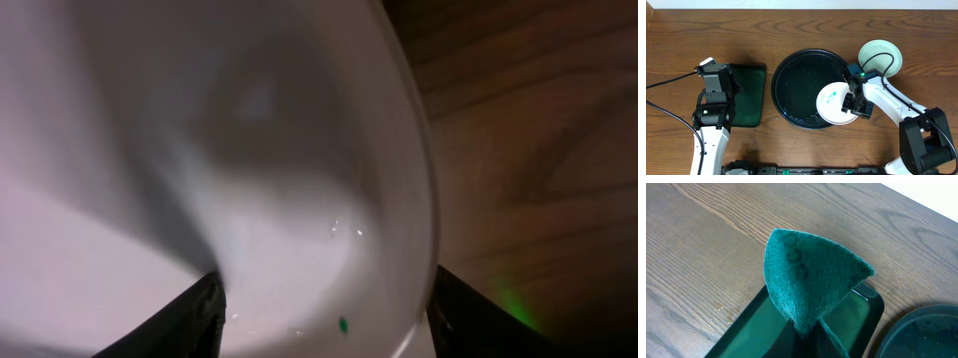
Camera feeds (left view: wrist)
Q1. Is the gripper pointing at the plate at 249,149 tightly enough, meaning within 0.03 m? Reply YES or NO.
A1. NO

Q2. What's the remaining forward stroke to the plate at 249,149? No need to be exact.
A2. about 2 cm

